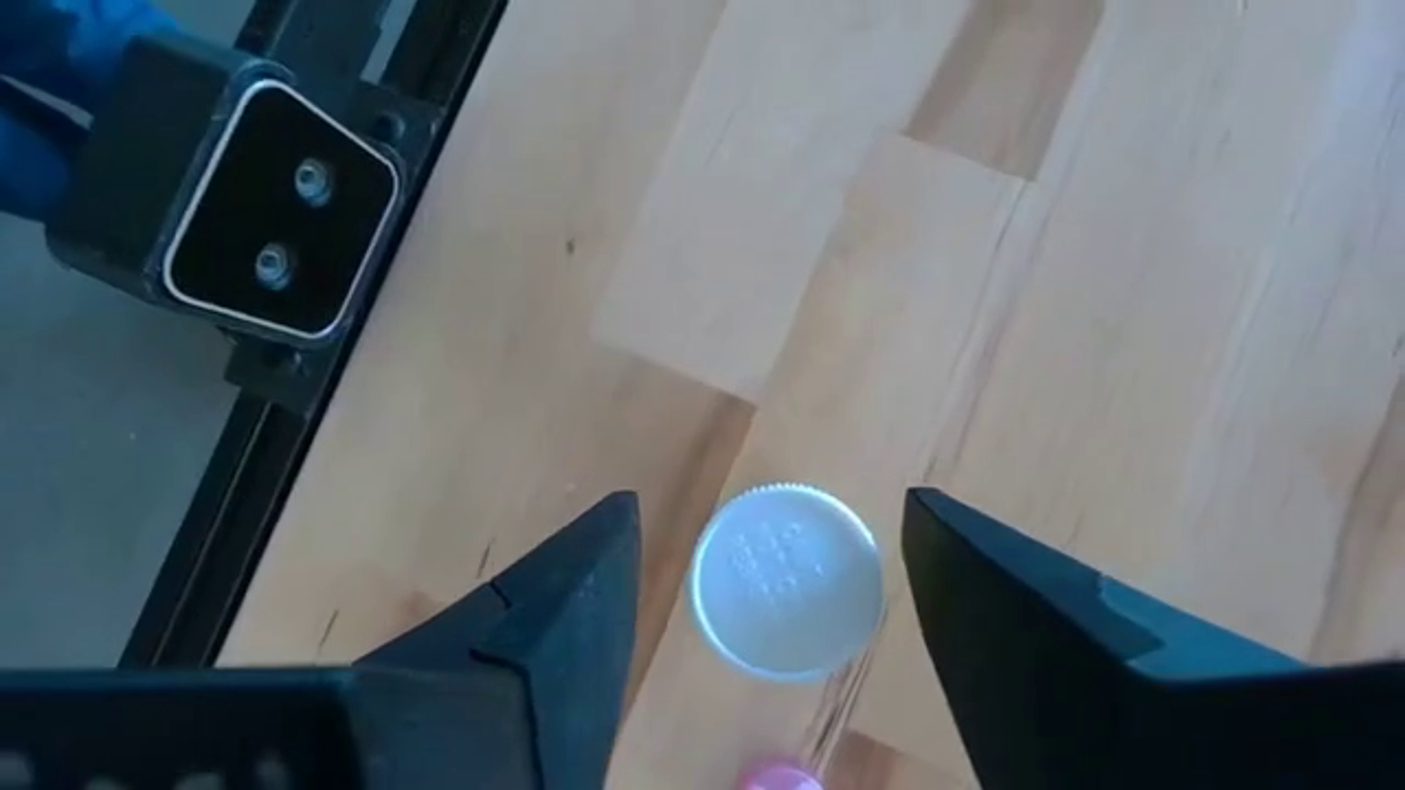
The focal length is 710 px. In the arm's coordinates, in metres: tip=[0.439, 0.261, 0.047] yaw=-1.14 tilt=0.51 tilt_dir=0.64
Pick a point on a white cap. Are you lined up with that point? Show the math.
White cap: pixel (784, 576)
Where the gripper would land: (786, 518)
Gap right in the image ≈ 0.000 m
Gap up in the image ≈ -0.008 m
Image right, in the arm's axes = (cos(yaw), sin(yaw)) = (cos(-1.14), sin(-1.14)) = (0.418, -0.909)
Image up, in the arm's axes = (-sin(yaw), cos(yaw)) = (0.909, 0.418)
Move = gap right × image right + gap up × image up = 0.000 × (0.418, -0.909) + (-0.008) × (0.909, 0.418) = (-0.007, -0.003) m
Goal = tip + move = (0.439, 0.261) + (-0.007, -0.003) = (0.432, 0.258) m
Distance to move = √((-0.007)² + (-0.003)²) = 0.008 m
Lined up (within 0.02 m)? 0.008 < 0.02, so yes
